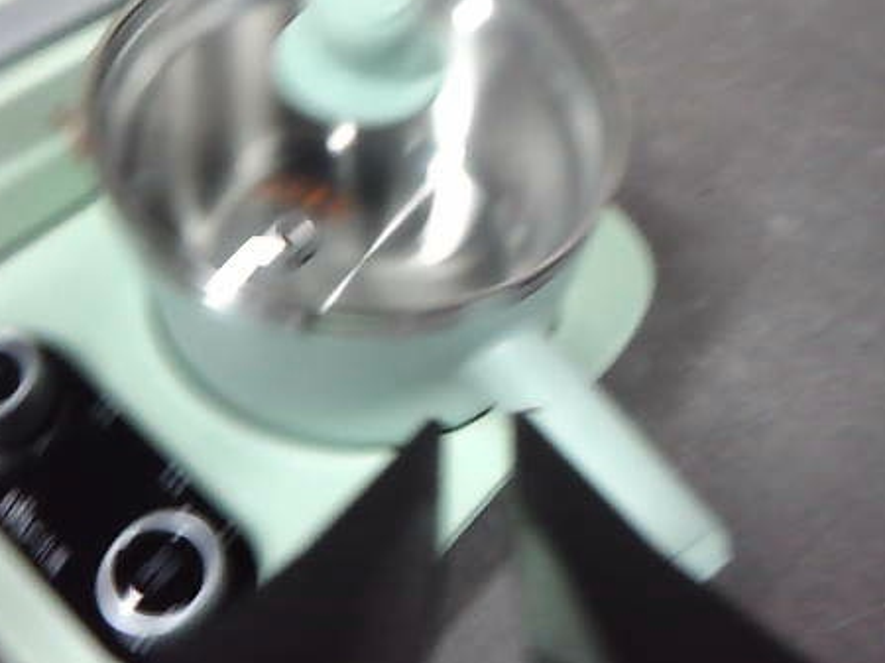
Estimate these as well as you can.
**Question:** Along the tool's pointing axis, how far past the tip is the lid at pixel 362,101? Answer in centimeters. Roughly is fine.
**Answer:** 13 centimeters

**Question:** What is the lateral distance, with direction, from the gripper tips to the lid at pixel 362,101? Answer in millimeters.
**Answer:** left: 31 millimeters

